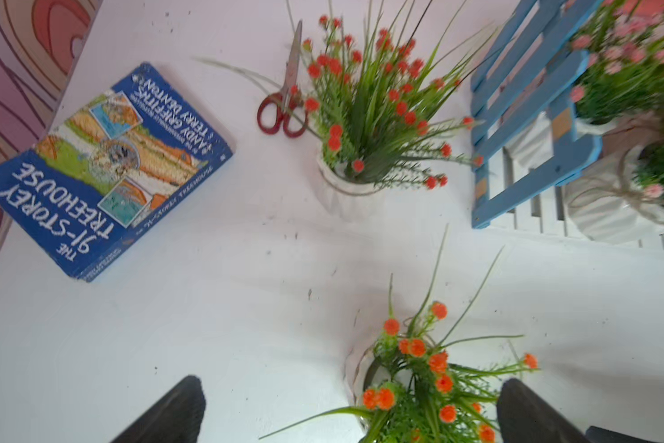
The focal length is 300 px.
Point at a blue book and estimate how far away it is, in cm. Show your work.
Pixel: (99, 180)
Endpoints: (65, 121), (155, 223)
Apparent size = √((155 − 65)² + (223 − 121)²) = 136 px
Real size ≈ 13.6 cm
Depth = focal length × real size / apparent size = 300 × 13.6 / 136 = 30.0 cm
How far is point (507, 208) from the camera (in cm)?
30.0
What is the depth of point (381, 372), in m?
0.237
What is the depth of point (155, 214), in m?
0.322
